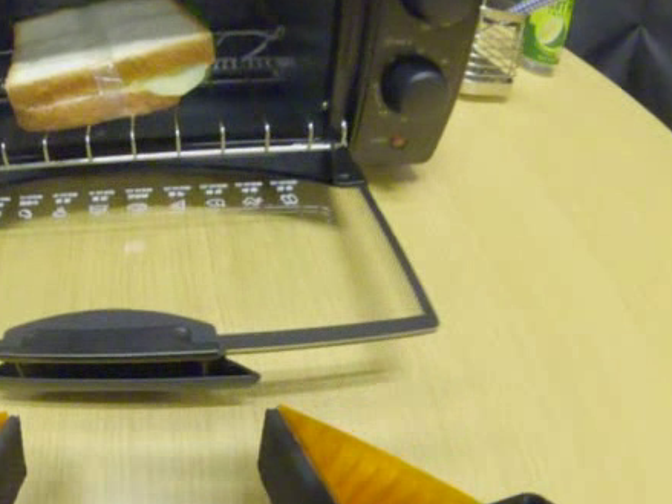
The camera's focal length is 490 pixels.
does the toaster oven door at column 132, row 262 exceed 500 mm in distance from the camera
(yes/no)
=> no
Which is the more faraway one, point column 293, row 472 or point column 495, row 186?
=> It would be point column 495, row 186.
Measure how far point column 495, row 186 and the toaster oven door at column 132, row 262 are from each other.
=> About 270 mm, straight-line.
